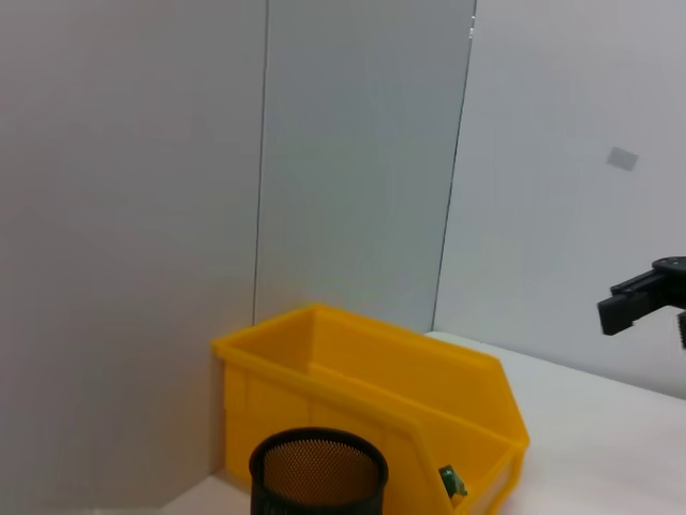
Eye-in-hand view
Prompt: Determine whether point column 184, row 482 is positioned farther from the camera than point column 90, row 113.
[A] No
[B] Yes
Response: [B] Yes

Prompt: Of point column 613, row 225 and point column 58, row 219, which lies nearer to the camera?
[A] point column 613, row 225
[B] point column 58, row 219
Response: [B] point column 58, row 219

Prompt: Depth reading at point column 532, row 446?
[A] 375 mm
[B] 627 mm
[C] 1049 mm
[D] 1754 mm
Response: [B] 627 mm

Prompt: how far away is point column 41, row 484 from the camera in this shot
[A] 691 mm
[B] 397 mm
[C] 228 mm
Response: [B] 397 mm

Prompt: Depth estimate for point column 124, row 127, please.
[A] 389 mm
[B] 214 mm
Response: [A] 389 mm

